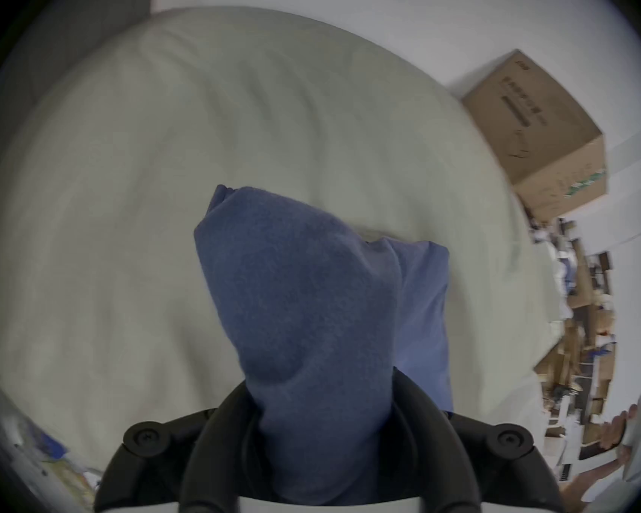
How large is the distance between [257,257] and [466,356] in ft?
0.92

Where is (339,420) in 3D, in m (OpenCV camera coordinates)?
(0.006, 0.058, 0.061)

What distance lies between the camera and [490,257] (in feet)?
1.00

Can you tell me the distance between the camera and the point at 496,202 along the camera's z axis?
0.41m

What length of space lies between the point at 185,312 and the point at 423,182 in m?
0.33

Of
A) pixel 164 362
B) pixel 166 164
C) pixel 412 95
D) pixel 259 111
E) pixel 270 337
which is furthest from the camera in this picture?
pixel 412 95

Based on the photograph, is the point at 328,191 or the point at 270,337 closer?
the point at 270,337

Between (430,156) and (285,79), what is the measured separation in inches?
10.74

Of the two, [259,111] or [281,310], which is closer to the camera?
[281,310]

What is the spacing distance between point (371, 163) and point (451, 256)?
0.530 ft

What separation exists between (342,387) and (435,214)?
272 mm

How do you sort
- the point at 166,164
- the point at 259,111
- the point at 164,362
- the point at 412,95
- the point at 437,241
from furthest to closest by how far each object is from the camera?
1. the point at 412,95
2. the point at 437,241
3. the point at 259,111
4. the point at 166,164
5. the point at 164,362

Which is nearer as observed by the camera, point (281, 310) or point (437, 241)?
point (281, 310)

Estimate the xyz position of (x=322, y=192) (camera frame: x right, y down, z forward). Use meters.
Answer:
(0.002, -0.063, 0.204)

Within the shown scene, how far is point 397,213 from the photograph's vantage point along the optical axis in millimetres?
235

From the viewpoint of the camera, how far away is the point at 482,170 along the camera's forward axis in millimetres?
442

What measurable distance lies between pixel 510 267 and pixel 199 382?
0.54m

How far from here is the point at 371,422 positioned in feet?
0.20

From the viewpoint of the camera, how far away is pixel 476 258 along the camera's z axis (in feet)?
0.92

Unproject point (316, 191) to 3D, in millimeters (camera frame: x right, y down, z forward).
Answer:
(-4, -63, 201)

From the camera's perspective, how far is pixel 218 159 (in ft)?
0.57

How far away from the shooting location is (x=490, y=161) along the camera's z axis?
0.54 meters

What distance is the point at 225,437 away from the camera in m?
0.04
